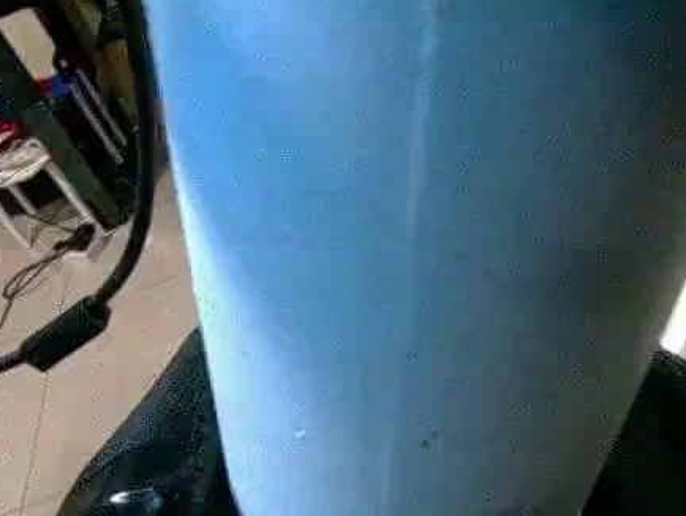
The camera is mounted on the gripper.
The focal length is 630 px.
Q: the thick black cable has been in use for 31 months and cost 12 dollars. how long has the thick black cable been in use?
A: it's been in use for 31 months.
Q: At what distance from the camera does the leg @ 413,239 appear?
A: 4.5 cm
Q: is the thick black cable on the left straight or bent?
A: it's bent, curving down and off to the left.
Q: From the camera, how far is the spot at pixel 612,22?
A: 3.8 cm
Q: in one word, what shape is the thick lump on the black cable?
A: cylinder
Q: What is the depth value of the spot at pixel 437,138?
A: 4.1 cm
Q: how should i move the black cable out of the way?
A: lift it gently, don't yank it
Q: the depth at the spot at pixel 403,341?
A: 5.0 cm
